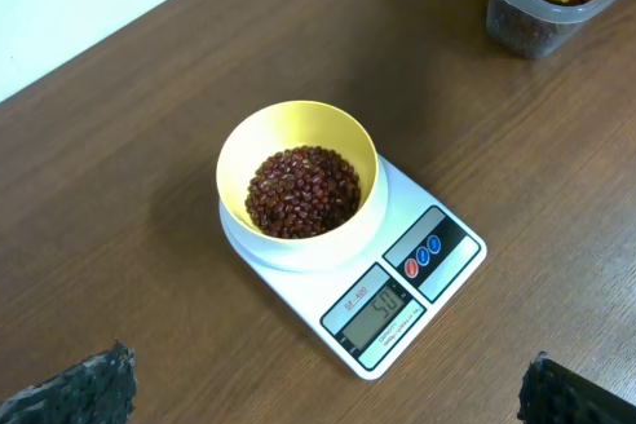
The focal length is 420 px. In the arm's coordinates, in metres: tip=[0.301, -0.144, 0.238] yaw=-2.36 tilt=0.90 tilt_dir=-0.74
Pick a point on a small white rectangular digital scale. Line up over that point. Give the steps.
Small white rectangular digital scale: pixel (366, 301)
Going straight down, the gripper lands at: (351, 412)
Gap right in the picture ≈ 0.014 m
Gap up in the picture ≈ 0.081 m
Picture right, in the arm's axes = (cos(yaw), sin(yaw)) = (cos(-2.36), sin(-2.36)) = (-0.710, -0.704)
Picture up, in the arm's axes = (-sin(yaw), cos(yaw)) = (0.704, -0.710)
Move = gap right × picture right + gap up × picture up = 0.014 × (-0.710, -0.704) + 0.081 × (0.704, -0.710) = (0.047, -0.067) m
New position = tip + move = (0.301, -0.144) + (0.047, -0.067) = (0.348, -0.211) m
Distance to move = √(0.047² + (-0.067)²) = 0.082 m
Already lined up (within 0.02 m)? 0.082 ≥ 0.02, so no
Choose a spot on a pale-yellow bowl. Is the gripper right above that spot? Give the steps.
Pale-yellow bowl: pixel (291, 124)
Going straight down, the gripper lands at: (351, 412)
Gap right in the picture ≈ -0.046 m
Gap up in the picture ≈ 0.216 m
Picture right, in the arm's axes = (cos(yaw), sin(yaw)) = (cos(-2.36), sin(-2.36)) = (-0.710, -0.704)
Picture up, in the arm's axes = (-sin(yaw), cos(yaw)) = (0.704, -0.710)
Move = gap right × picture right + gap up × picture up = -0.046 × (-0.710, -0.704) + 0.216 × (0.704, -0.710) = (0.185, -0.121) m
New position = tip + move = (0.301, -0.144) + (0.185, -0.121) = (0.486, -0.265) m
Distance to move = √(0.185² + (-0.121)²) = 0.221 m
Lined up (within 0.02 m)? 0.221 ≥ 0.02, so no
